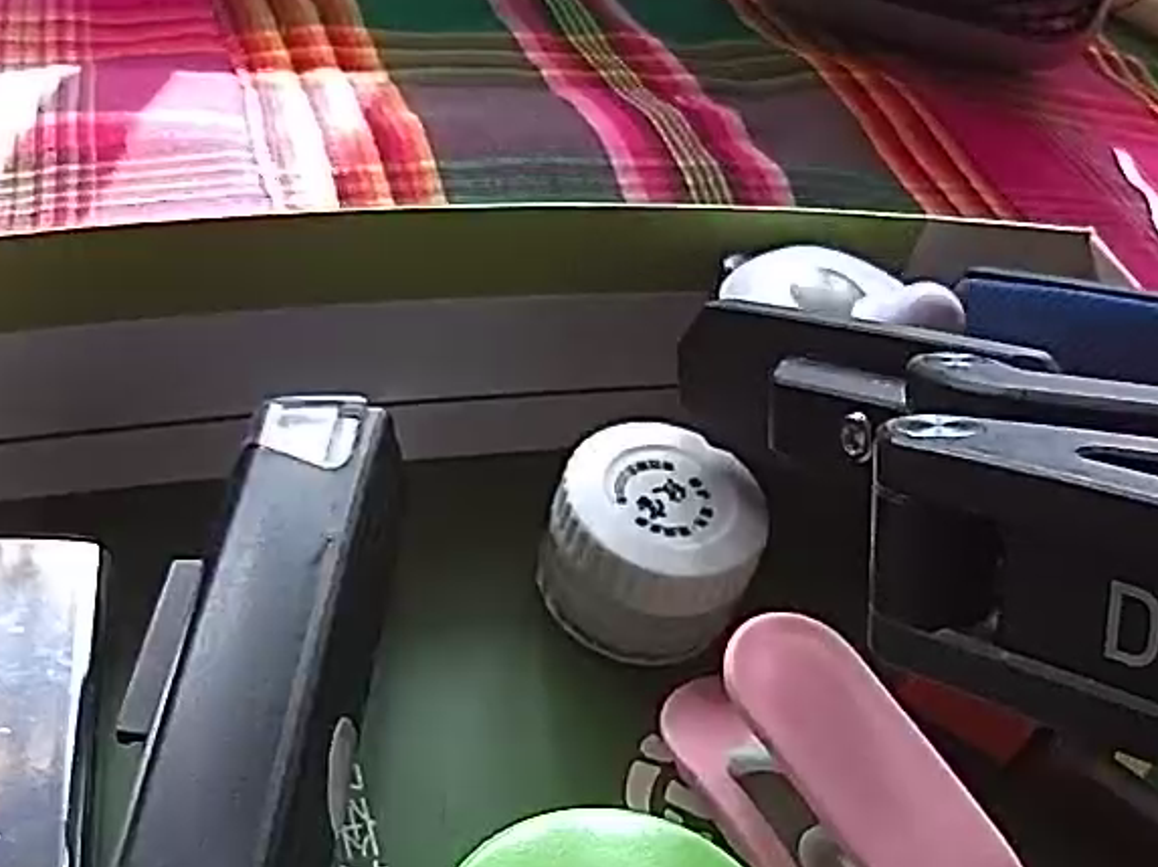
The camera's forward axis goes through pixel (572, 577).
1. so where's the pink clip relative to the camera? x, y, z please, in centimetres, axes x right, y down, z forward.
(2.4, 1.2, 13.2)
